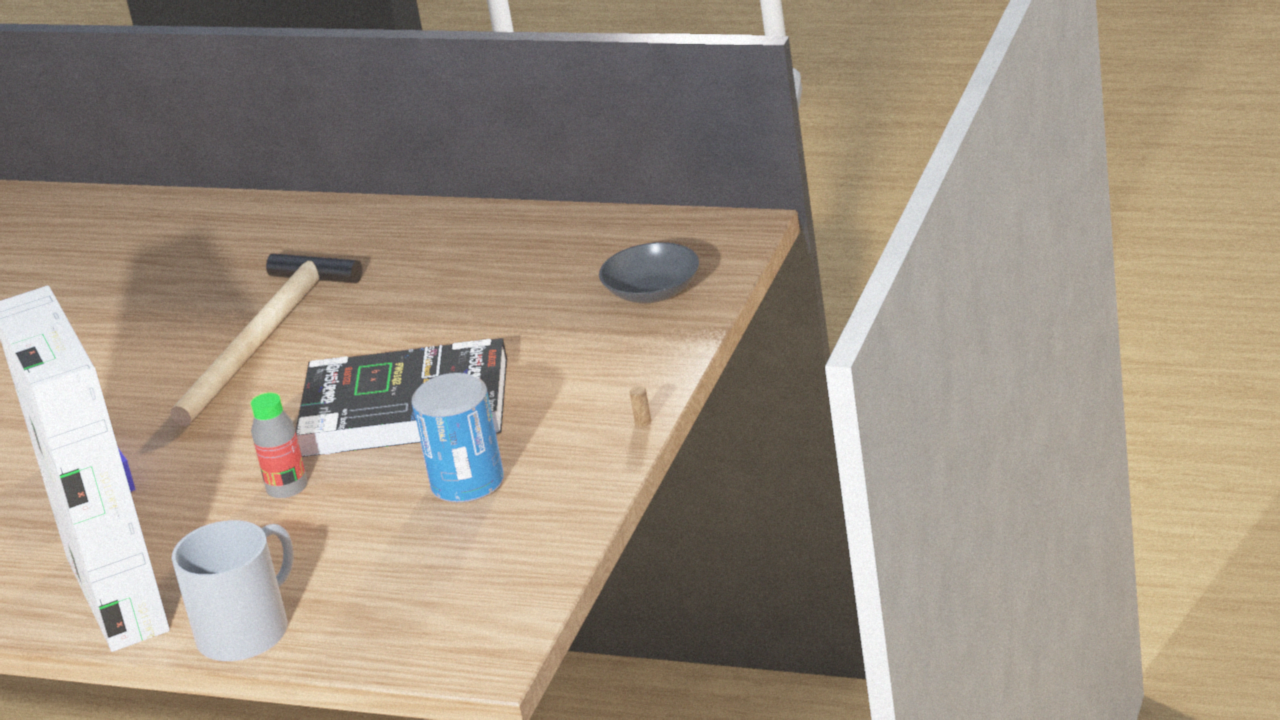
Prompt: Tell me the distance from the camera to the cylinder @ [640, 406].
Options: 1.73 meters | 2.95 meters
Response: 2.95 meters

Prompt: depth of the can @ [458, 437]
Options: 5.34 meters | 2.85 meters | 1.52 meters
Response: 2.85 meters

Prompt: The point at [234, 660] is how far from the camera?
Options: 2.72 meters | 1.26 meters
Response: 2.72 meters

